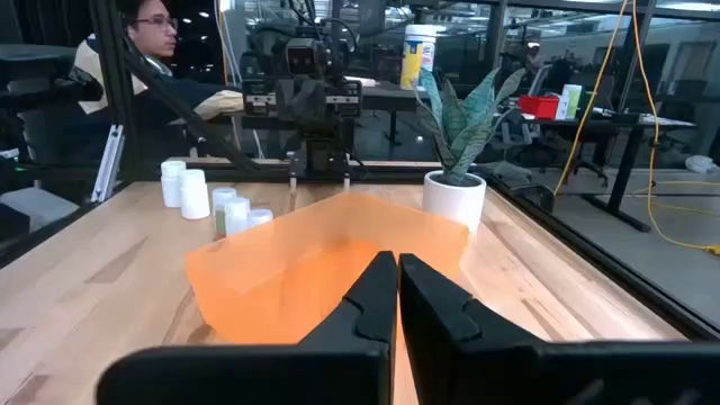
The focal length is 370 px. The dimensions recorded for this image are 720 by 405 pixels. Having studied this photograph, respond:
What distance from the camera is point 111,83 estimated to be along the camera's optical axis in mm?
643

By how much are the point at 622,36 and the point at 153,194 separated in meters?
3.935

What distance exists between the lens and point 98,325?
0.337m

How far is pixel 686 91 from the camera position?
11.361 ft

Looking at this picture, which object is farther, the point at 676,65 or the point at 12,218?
the point at 676,65

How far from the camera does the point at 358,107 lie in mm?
564

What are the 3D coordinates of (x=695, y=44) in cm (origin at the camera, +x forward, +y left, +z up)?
(334.3, -304.3, 146.6)

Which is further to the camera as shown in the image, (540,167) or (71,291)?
(540,167)

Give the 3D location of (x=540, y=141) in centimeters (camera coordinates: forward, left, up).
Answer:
(323.5, -154.9, 55.0)

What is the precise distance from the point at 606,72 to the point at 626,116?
893 mm

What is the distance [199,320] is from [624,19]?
4075 mm

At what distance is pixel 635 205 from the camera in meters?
3.111

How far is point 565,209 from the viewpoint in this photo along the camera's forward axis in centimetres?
299.8

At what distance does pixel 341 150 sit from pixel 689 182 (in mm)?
4208

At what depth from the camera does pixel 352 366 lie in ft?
0.114

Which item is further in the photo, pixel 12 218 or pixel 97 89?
pixel 97 89

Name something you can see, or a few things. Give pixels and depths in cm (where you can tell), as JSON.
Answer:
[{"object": "person", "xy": [147, 33]}, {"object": "white bottle", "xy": [194, 194], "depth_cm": 55.3}]

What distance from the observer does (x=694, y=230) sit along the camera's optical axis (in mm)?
2697
